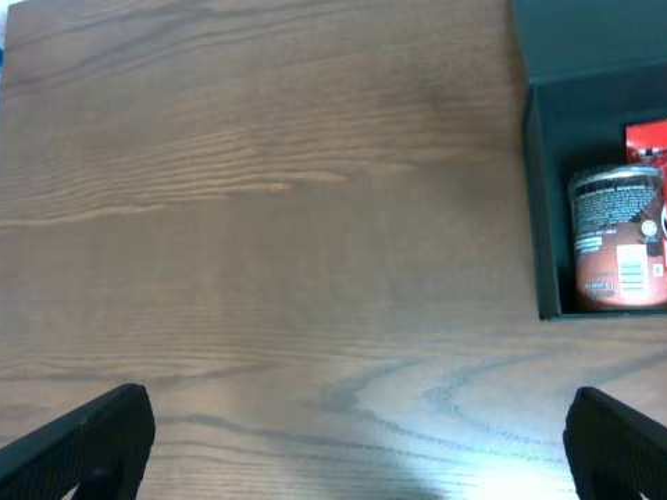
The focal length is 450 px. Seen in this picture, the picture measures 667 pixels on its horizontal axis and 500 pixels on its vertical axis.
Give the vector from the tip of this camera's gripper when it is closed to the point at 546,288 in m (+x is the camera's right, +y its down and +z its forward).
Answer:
(0.164, -0.004, 0.250)

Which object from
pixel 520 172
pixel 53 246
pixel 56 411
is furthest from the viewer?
pixel 53 246

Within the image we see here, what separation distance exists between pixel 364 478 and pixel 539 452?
15.4cm

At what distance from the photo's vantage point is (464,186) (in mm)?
422

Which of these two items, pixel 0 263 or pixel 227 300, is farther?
pixel 0 263

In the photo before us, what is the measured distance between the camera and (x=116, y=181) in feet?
1.840

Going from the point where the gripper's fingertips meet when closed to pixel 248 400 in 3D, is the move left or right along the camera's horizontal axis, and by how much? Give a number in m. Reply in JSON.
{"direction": "left", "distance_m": 0.089}

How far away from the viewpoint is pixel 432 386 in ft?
1.316

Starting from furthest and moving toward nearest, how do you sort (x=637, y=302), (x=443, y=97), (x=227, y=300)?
(x=227, y=300) → (x=443, y=97) → (x=637, y=302)

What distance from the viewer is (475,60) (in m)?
0.439

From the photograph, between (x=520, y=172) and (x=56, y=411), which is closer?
(x=520, y=172)

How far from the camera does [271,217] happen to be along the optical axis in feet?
1.585

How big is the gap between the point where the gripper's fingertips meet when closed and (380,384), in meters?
0.337

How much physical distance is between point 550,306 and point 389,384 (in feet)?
0.530

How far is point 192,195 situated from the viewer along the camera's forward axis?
521 millimetres

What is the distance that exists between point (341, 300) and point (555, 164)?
0.233m

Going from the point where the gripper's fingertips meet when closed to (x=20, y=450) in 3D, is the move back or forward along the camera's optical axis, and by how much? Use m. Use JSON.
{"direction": "back", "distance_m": 0.028}

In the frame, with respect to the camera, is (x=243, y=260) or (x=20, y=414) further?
(x=20, y=414)

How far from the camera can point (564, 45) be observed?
34.6 cm

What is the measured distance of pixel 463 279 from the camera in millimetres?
408

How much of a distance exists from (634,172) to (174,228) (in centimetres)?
44.9

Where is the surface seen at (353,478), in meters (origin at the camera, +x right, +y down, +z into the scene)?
(0.019, 0.209, 0.410)

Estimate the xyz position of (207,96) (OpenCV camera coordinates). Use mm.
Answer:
(-148, -181, 538)

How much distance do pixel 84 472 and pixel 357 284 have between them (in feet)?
1.212

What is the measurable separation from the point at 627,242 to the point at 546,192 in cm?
6.5

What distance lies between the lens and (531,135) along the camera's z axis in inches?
14.39

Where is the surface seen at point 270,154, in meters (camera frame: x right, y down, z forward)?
(-0.068, -0.104, 0.497)
